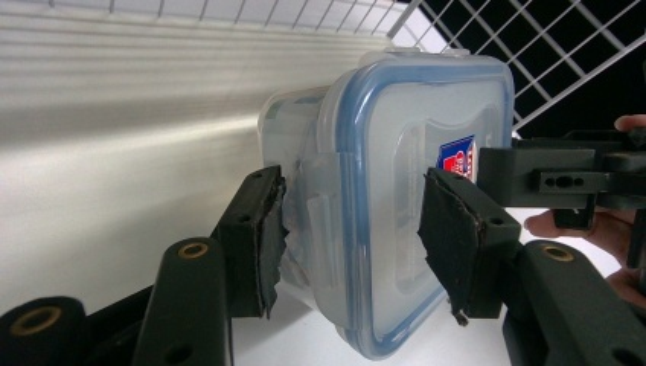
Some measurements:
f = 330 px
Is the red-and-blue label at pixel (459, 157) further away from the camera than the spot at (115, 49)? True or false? false
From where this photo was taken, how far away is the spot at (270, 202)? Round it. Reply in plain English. The spot at (270, 202) sits about 9 cm away.
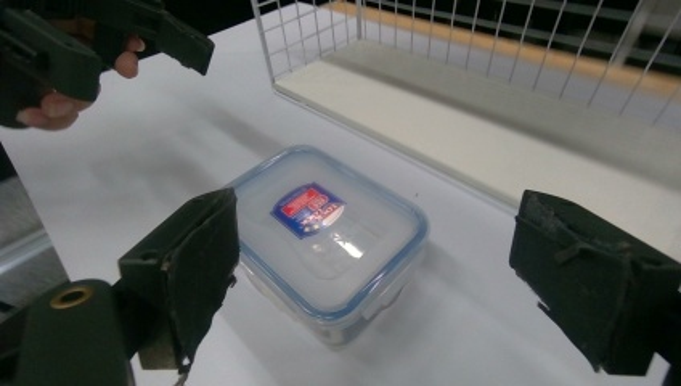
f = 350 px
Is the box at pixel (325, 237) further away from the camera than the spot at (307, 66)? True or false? false
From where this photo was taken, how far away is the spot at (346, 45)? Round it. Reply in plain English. The spot at (346, 45) sits about 47 cm away.
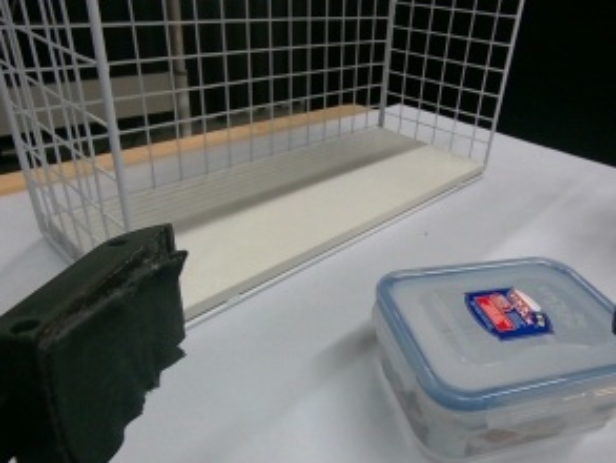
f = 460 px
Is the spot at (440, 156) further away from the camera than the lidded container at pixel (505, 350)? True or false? true
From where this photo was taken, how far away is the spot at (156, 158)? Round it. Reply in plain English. The spot at (156, 158) sits about 47 cm away.
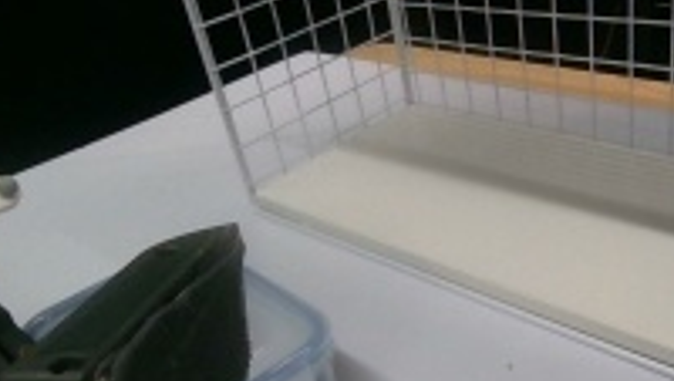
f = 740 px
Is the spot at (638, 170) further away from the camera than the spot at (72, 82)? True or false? false
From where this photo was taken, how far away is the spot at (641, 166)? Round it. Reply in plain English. The spot at (641, 166) sits about 41 cm away.
